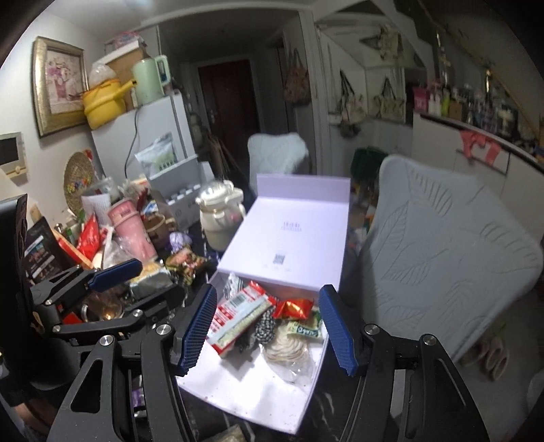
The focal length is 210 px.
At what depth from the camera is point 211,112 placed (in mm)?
3205

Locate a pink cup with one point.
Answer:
[131, 224]

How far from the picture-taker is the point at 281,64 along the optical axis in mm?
2261

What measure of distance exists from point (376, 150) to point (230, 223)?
1917 mm

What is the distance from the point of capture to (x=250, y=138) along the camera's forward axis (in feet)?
2.590

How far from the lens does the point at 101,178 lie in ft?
2.692

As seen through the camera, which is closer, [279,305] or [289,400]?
[289,400]

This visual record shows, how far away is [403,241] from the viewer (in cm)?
41.1

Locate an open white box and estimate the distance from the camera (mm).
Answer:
[245,384], 252 mm

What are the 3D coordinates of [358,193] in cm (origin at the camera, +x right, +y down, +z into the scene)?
(87.4, -37.0, 187.6)

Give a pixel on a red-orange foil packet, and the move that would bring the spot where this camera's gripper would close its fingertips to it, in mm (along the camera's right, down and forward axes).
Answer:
[294, 308], offset (39, 80, 175)

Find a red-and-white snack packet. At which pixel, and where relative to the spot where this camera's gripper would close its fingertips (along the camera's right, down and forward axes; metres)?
(238,316), offset (-0.045, 0.089, 0.163)

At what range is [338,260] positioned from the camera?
0.348m

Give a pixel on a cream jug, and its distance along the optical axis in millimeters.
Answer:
(219, 214), 449 millimeters

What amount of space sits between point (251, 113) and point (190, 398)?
156.90 inches

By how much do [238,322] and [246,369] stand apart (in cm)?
8.2

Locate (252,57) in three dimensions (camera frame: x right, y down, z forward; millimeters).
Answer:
(-281, -3099, 2766)

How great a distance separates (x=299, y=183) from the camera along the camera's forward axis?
18.43 inches

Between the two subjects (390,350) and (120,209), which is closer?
(390,350)

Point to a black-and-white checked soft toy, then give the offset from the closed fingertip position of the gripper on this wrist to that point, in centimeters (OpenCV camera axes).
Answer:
[264,328], offset (-0.8, 10.9, 16.3)

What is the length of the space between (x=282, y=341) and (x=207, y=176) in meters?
0.590

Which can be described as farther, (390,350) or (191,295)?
(191,295)

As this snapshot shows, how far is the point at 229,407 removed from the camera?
221 mm
